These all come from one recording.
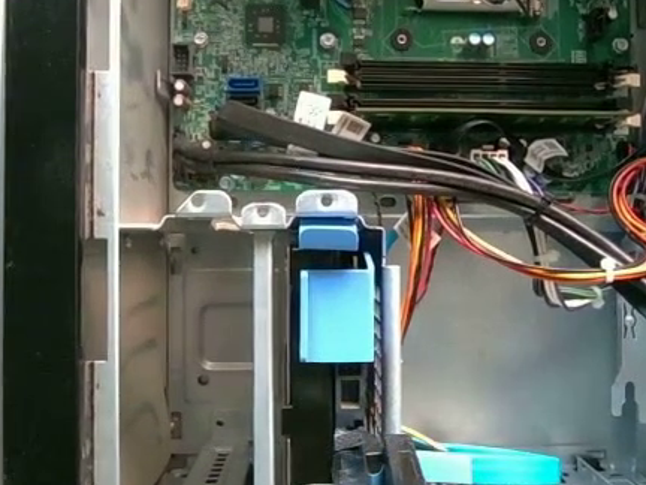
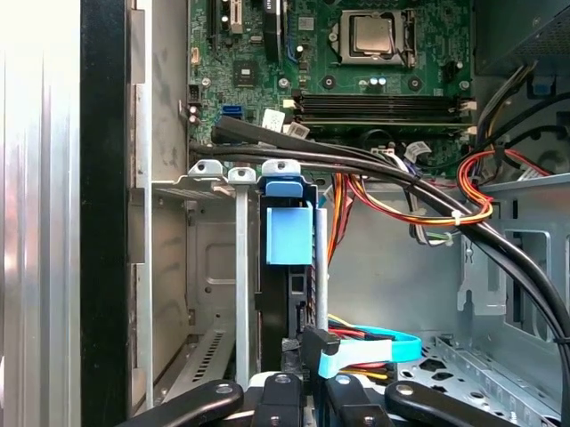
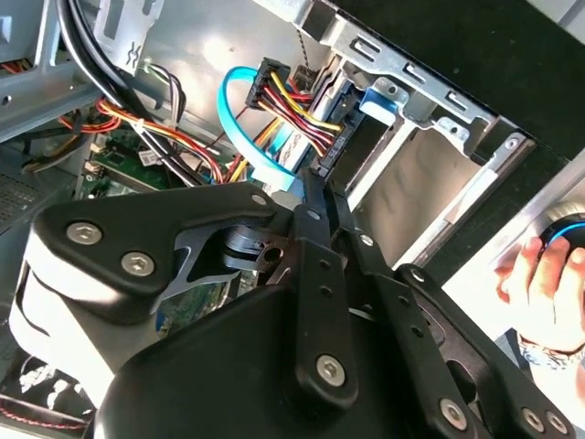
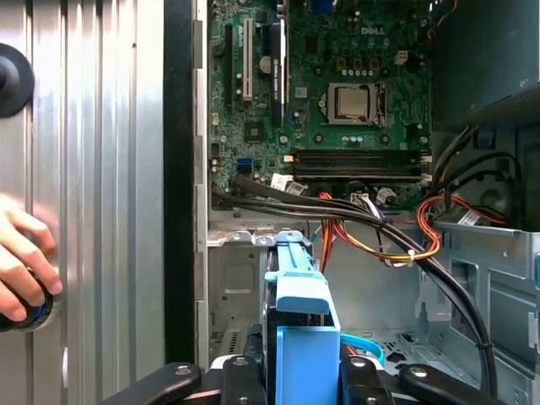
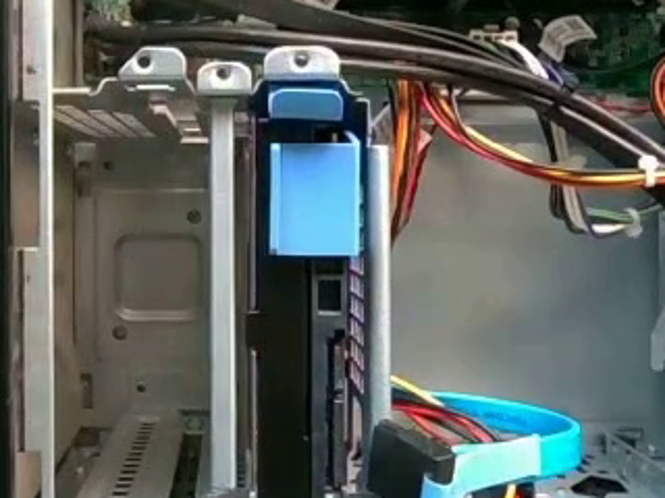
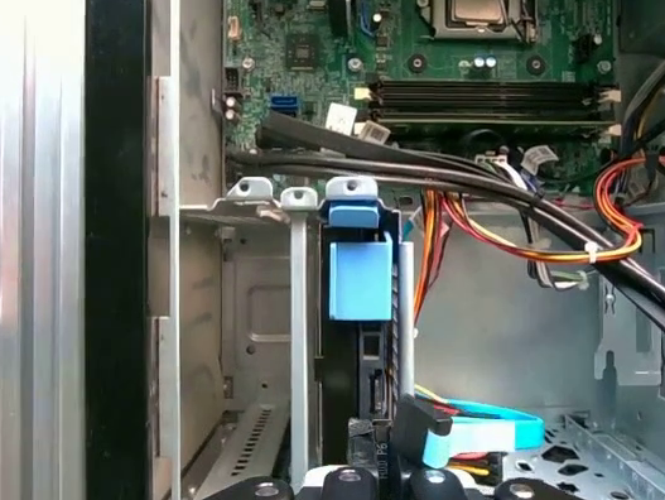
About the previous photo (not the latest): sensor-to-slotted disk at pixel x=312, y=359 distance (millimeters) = 196
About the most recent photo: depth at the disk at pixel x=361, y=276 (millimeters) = 168
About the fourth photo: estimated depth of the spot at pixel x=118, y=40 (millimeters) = 384
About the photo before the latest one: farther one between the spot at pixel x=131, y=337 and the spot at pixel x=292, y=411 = spot at pixel x=131, y=337
